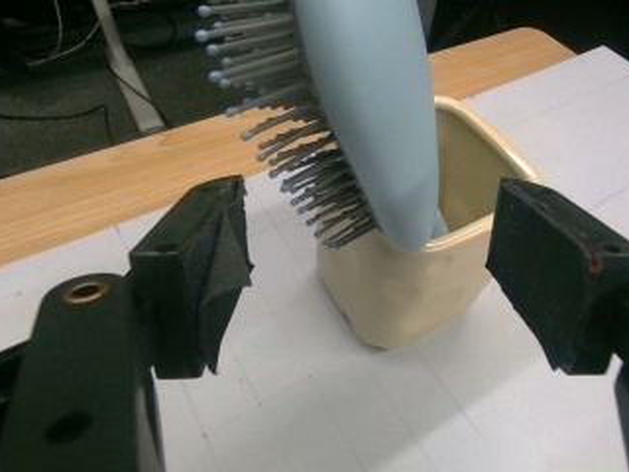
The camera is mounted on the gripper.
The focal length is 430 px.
what depth is the cream cup at column 423, row 274 at
If something is missing from the image, reply absent.
Answer: about 168mm
